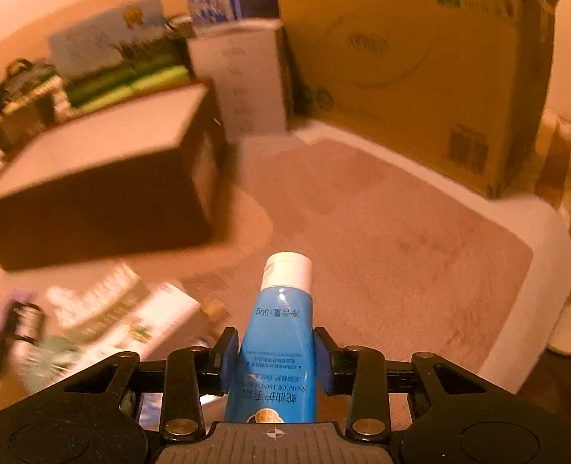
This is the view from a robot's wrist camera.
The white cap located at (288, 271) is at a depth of 16 cm.
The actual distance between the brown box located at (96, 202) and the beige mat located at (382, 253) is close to 29 cm.
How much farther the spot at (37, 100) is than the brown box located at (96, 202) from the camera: 24 cm.
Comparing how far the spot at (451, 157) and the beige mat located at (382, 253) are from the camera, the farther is the spot at (451, 157).
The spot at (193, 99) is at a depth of 45 cm.
